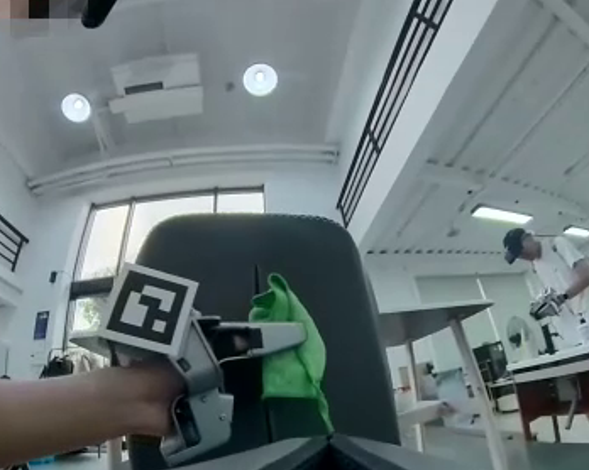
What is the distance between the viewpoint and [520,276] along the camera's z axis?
454.5 cm

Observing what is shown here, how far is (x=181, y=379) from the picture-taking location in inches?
6.95

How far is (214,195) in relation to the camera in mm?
5236

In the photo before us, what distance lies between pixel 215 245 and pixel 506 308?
5.901 meters

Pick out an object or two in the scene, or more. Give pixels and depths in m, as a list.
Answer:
- cloth [290, 359]: 0.249 m

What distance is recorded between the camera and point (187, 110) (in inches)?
173.18

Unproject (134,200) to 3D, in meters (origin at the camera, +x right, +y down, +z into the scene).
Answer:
(-3.200, -0.828, 5.024)

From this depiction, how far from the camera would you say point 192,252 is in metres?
0.340

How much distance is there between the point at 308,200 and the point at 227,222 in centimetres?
462.7

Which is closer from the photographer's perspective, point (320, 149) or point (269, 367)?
point (269, 367)

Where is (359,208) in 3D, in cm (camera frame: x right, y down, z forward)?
(87.4, -37.7, 351.2)

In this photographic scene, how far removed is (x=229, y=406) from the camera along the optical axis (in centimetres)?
19.4

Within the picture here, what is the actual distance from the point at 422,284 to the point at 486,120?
9.625 feet

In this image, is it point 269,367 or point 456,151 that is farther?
point 456,151

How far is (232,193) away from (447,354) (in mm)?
4984

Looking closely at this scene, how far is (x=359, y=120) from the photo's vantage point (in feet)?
13.530

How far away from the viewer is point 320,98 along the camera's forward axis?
463.8 cm

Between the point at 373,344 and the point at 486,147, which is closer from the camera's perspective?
the point at 373,344
